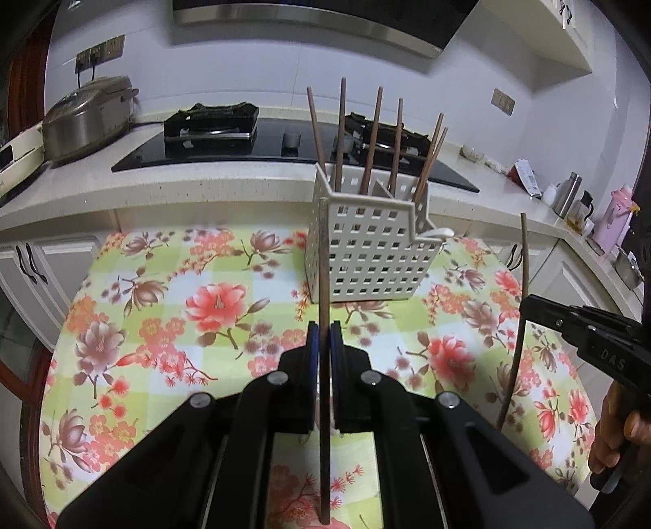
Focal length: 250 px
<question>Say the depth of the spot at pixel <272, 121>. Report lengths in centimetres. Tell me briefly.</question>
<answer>Its depth is about 67.1 centimetres.</answer>
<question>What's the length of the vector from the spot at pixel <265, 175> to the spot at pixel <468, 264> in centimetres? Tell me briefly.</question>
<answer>~40.6 centimetres</answer>
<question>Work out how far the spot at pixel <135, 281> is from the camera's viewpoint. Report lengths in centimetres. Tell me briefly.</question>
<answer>It's 27.4 centimetres away.</answer>
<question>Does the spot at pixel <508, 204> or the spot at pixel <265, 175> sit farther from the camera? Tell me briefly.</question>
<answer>The spot at pixel <508, 204>, by depth.</answer>
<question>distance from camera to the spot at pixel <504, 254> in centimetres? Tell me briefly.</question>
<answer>The camera is 63.5 centimetres from the spot at pixel <504, 254>.</answer>
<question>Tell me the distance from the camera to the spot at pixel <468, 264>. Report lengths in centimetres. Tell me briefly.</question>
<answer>The depth is 44.0 centimetres.</answer>
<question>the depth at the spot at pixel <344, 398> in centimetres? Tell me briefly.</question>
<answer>7.3 centimetres, roughly.</answer>
